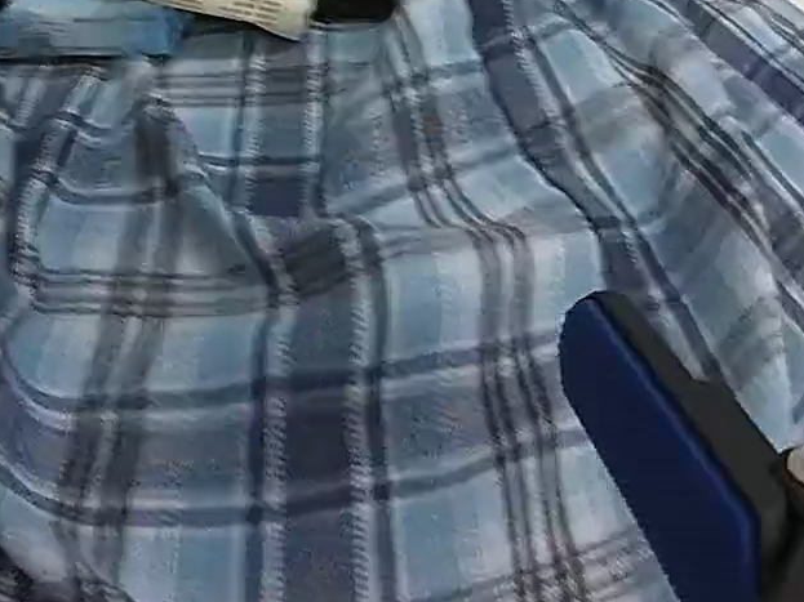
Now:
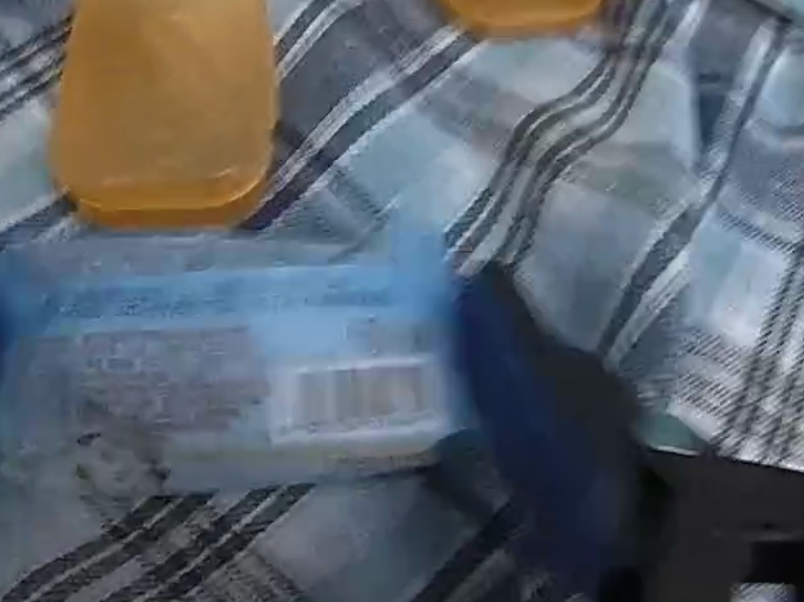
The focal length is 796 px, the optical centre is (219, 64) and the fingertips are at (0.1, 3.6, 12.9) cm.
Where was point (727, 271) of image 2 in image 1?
[79, 228]
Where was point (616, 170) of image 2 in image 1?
out of view
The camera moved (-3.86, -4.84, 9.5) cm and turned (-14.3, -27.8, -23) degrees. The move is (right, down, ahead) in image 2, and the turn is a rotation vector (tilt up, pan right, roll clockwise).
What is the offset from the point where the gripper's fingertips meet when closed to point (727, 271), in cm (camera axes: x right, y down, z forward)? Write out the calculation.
Same point in image 1: (79, 228)
Lens distortion: too large to triangulate
Estimated depth ≈ 13.5 cm
Right of the camera ≈ 10.4 cm
Down from the camera ≈ 4.2 cm
Offset = (right, down, depth) - fingertips = (10.4, 4.2, 13.5) - (0.1, 3.6, 12.9) = (10.3, 0.6, 0.6) cm
Is that point where the fingertips would close? no
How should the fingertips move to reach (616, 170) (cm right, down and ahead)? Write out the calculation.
Same point in image 1: out of view, so can't triangulate
Estimated depth ≈ 13.6 cm
Right of the camera ≈ 7.5 cm
Down from the camera ≈ 2.0 cm
Offset = (right, down, depth) - fingertips = (7.5, 2.0, 13.6) - (0.1, 3.6, 12.9) = (7.4, -1.6, 0.7) cm
Is that point where the fingertips would close? no
